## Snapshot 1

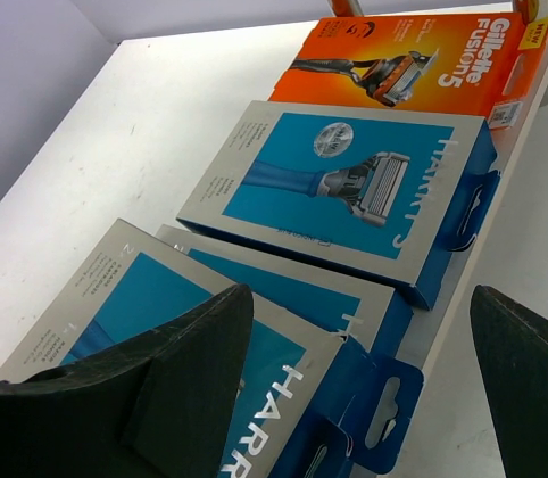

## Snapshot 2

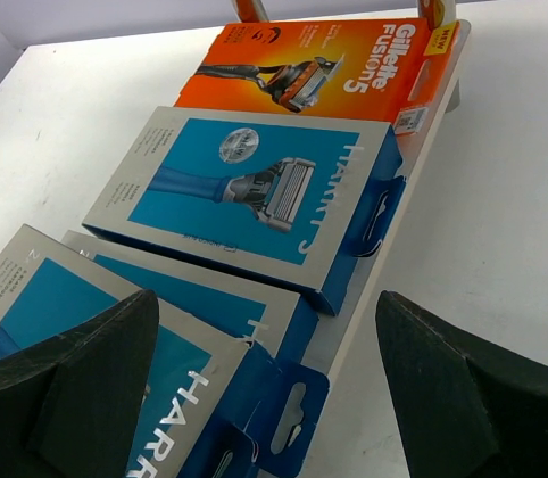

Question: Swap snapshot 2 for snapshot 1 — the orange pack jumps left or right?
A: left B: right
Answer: B: right

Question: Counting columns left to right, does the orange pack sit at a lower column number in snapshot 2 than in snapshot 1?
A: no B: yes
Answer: B: yes

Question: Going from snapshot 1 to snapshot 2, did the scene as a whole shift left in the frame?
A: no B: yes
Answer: B: yes

